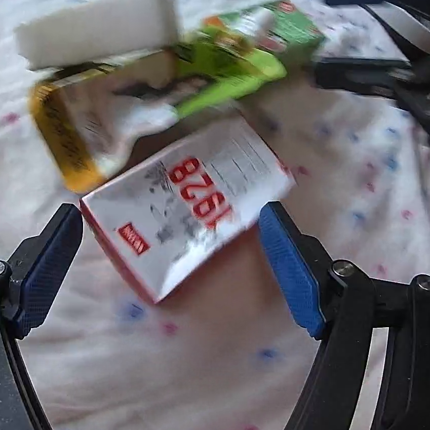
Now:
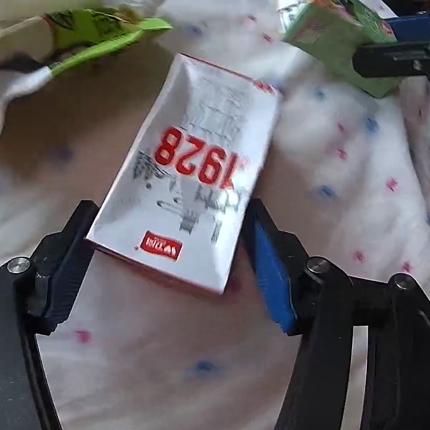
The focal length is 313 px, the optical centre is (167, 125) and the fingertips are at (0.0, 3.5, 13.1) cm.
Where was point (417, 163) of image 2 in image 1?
[427, 197]
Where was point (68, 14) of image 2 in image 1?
[189, 48]
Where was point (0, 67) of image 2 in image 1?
[119, 93]
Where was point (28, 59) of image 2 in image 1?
[146, 86]
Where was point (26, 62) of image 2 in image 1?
[144, 88]
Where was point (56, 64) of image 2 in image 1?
[178, 99]
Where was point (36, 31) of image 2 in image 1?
[157, 62]
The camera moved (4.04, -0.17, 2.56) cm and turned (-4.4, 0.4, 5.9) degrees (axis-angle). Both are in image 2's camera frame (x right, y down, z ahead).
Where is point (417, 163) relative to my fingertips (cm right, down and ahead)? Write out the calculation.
In image 1: (427, 197)
Lens distortion: too large to triangulate
Estimated depth: about 14.7 cm
Right of the camera: about 15.5 cm
Down from the camera: about 2.3 cm
Offset = (right, down, depth) - fingertips = (15.5, 2.3, 14.7) - (0.0, 3.5, 13.1) = (15.5, -1.2, 1.6) cm
Between the fingers? no
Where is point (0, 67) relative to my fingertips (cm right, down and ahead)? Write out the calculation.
In image 1: (119, 93)
Lens distortion: too large to triangulate
Estimated depth: about 11.6 cm
Right of the camera: about -7.0 cm
Down from the camera: about -2.4 cm
Offset = (right, down, depth) - fingertips = (-7.0, -2.4, 11.6) - (0.0, 3.5, 13.1) = (-7.0, -5.9, -1.5) cm
Between the fingers? no
